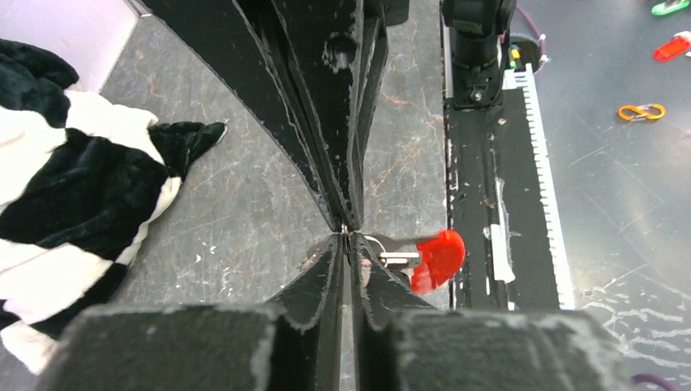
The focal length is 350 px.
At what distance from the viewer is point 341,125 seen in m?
0.101

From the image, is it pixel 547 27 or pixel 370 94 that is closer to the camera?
pixel 370 94

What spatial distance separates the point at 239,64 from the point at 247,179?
0.486 m

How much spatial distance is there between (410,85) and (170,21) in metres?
0.530

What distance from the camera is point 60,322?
17.39 inches

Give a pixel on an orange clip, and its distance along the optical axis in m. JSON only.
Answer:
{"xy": [640, 111], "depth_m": 0.458}

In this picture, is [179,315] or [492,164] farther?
[492,164]

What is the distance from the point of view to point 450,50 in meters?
0.583

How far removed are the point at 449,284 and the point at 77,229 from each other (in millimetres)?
451

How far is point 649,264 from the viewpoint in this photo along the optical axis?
1.245 feet

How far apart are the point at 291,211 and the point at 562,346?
1.608ft

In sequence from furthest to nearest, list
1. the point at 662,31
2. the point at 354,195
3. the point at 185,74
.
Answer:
the point at 185,74
the point at 662,31
the point at 354,195

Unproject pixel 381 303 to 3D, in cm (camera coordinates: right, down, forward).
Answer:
(0.7, 2.4, 7.9)

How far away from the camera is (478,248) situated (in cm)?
42.8

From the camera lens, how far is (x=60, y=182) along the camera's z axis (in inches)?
16.23

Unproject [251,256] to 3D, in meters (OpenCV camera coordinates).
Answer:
(-0.139, 0.083, 0.490)

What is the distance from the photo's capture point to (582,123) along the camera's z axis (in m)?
0.472

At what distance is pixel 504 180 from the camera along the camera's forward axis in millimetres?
458
